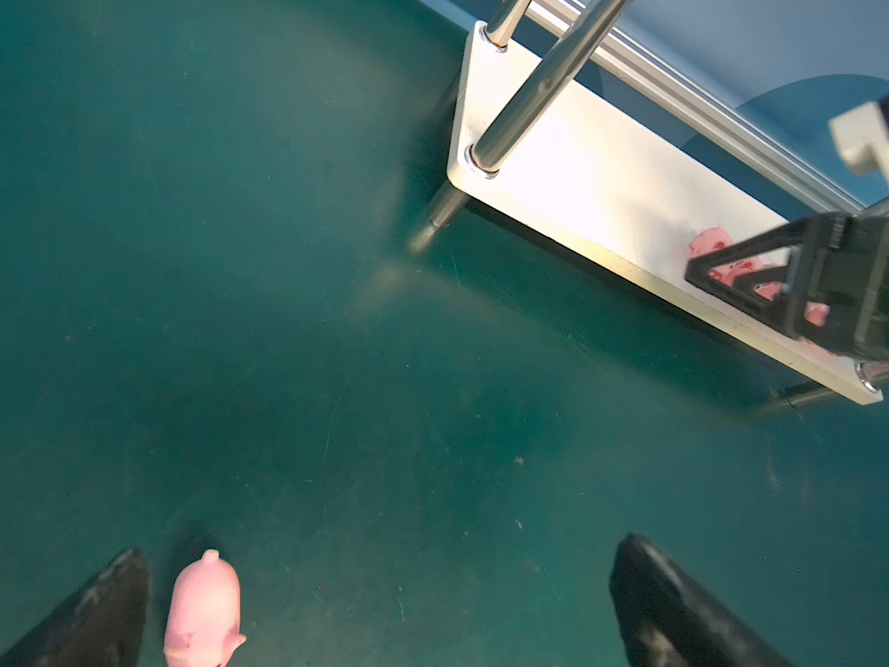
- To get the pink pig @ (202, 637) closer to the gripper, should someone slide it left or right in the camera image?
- Right
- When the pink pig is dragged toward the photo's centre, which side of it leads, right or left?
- Right
